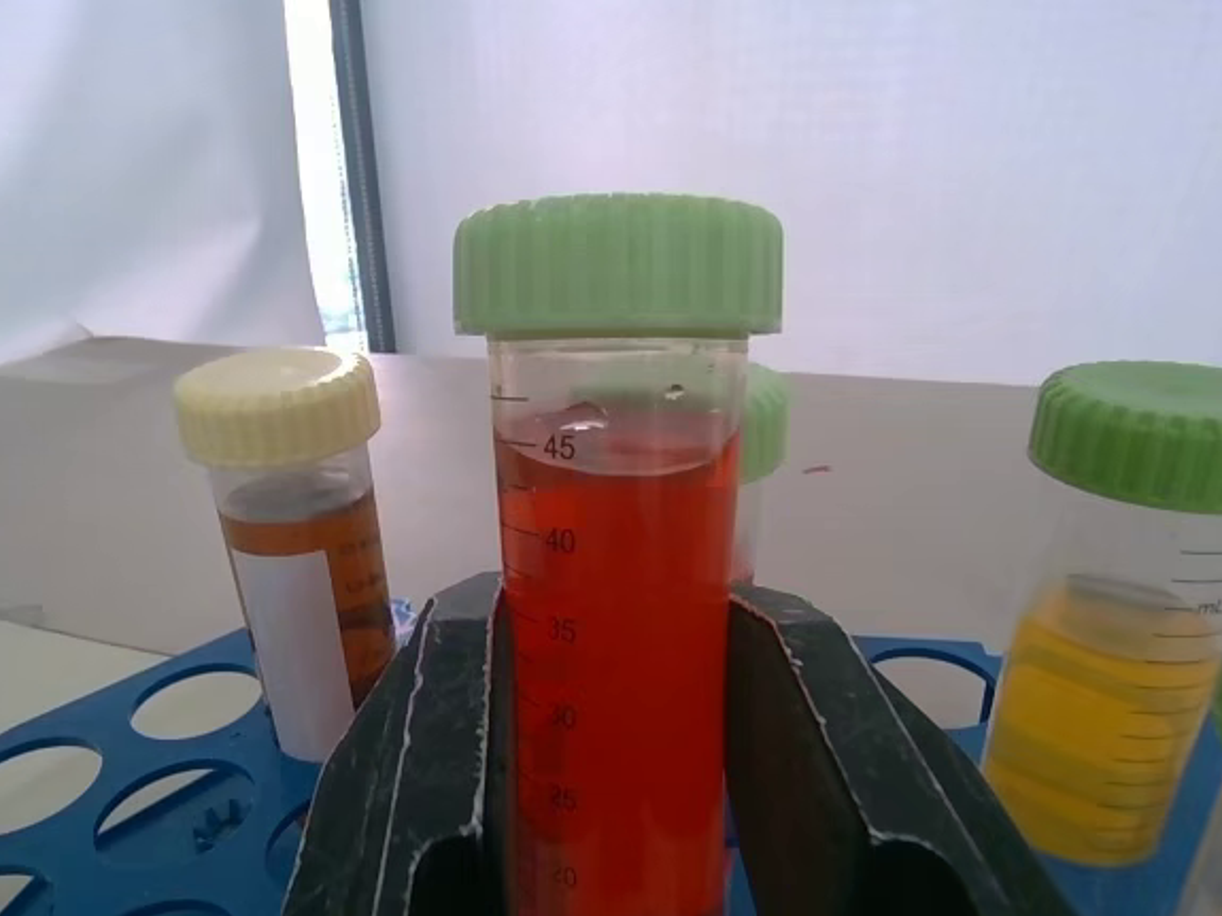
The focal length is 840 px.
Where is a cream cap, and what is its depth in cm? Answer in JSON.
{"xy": [266, 409], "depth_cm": 13.7}
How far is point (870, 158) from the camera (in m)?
0.718
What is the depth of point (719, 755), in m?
0.090
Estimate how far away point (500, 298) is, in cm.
7.5
